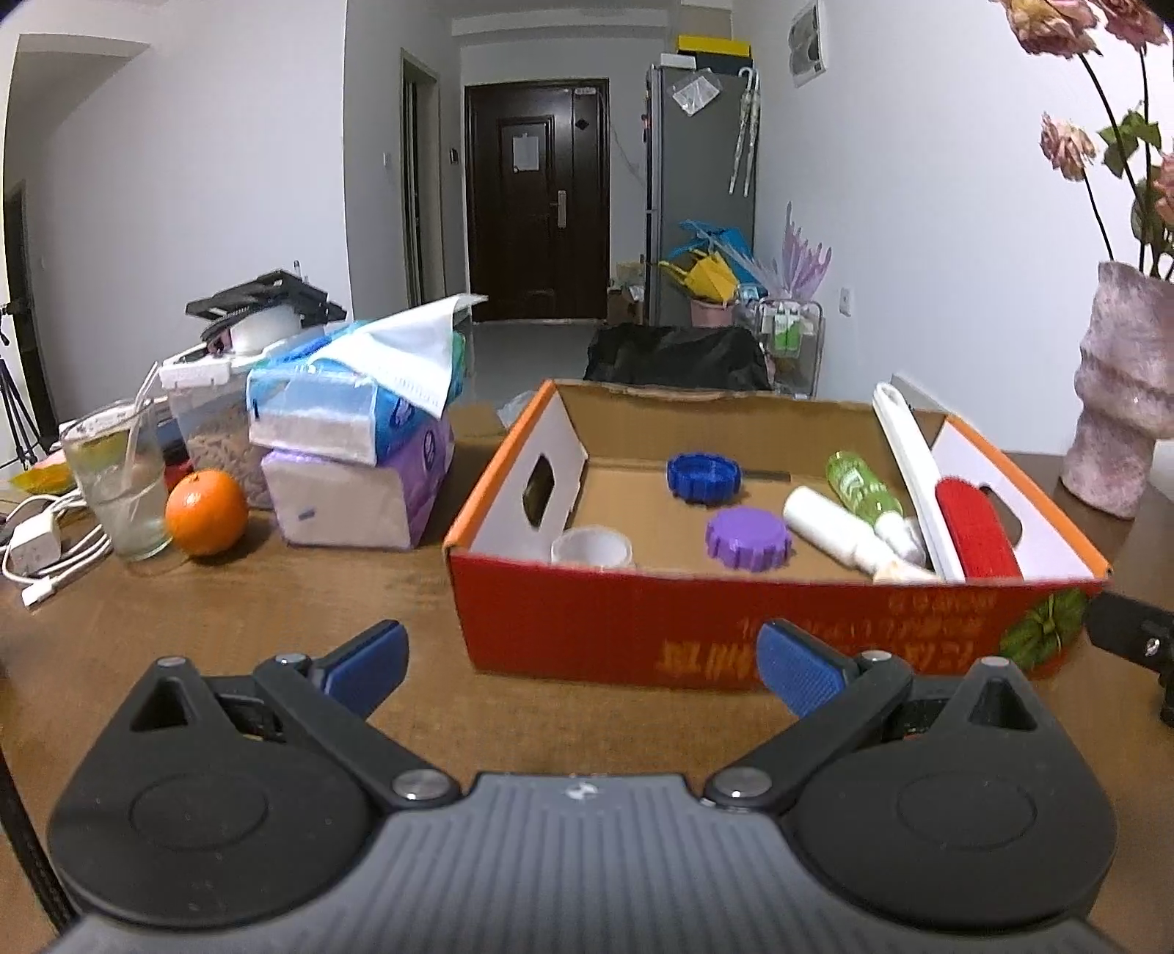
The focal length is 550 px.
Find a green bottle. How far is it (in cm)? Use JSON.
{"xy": [858, 487], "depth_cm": 34.9}
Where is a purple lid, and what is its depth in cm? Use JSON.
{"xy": [748, 536], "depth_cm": 31.6}
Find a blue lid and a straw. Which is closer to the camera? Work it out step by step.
Blue lid: pixel (704, 476), depth ≈ 39.0 cm
Straw: pixel (133, 431), depth ≈ 29.3 cm
Comparison: 29.3 < 39.0
Closer to the camera: straw
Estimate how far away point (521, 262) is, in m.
4.282
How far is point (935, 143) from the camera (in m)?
0.921
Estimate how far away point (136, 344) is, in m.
2.317
